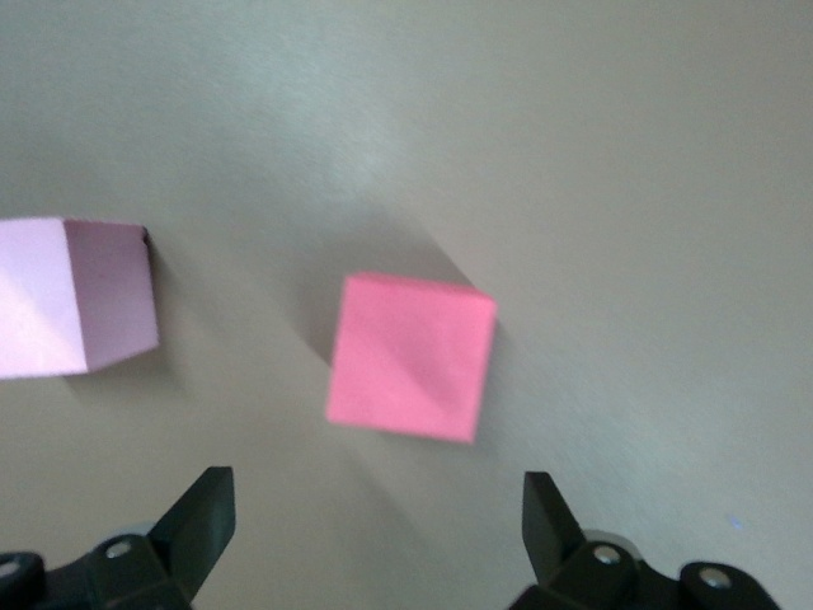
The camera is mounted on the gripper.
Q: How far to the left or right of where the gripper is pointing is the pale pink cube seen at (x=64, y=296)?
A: 129 millimetres left
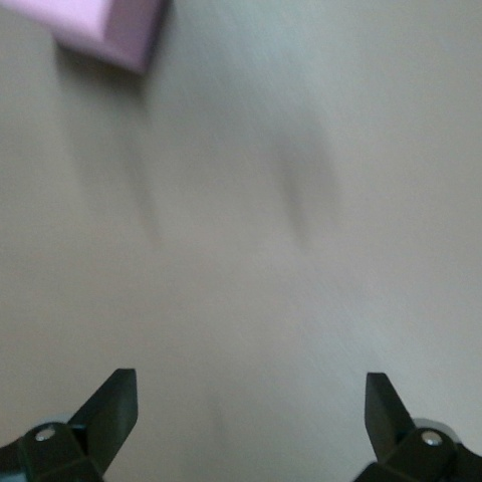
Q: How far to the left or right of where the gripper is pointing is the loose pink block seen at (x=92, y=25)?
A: 80 millimetres left
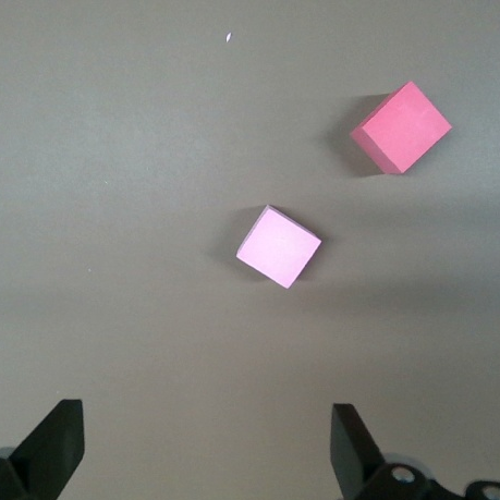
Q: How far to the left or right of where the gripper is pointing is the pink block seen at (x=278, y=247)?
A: 54 millimetres right
